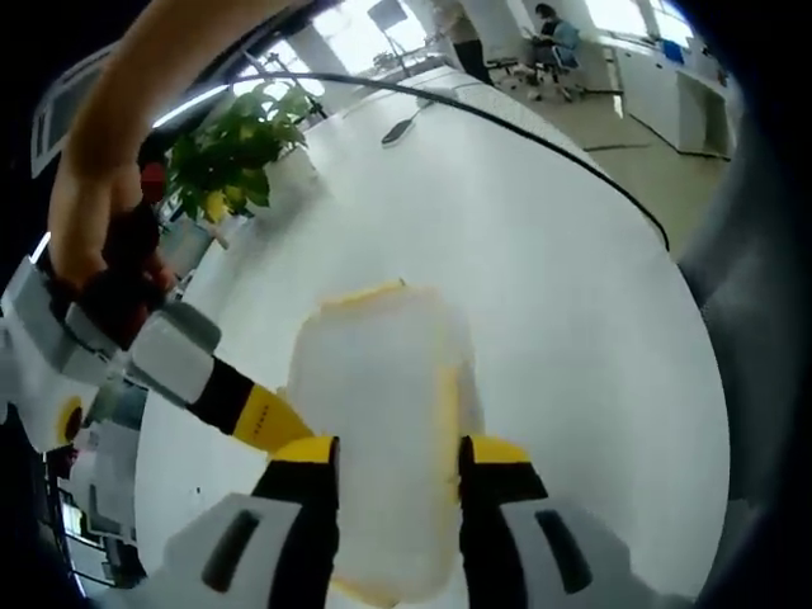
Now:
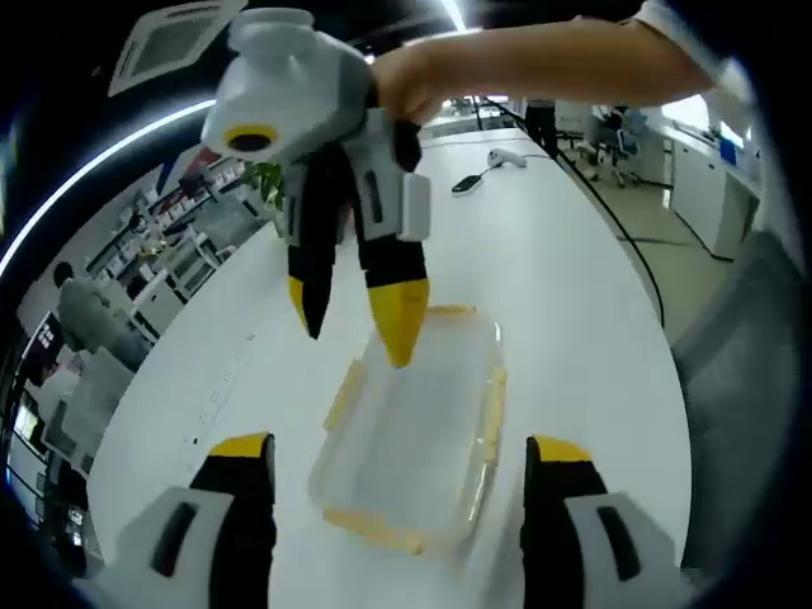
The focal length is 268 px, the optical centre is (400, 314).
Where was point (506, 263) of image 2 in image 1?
[455, 207]
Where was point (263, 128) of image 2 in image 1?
moved
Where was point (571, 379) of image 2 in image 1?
[563, 341]
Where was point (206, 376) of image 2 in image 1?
[192, 420]
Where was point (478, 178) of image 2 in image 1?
[409, 122]
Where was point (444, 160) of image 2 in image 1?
[373, 116]
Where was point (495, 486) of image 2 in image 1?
hidden
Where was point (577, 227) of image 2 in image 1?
[531, 147]
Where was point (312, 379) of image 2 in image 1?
hidden
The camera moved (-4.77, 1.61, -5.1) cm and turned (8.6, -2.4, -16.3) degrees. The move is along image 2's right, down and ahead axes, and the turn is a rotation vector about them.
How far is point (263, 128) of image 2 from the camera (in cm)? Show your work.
Same point in image 1: it moved, so can't triangulate
Depth by eye: about 8.5 cm
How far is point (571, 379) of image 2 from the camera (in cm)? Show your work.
Same point in image 1: (563, 341)
Lens distortion: too large to triangulate
Depth by eye: about 20.8 cm
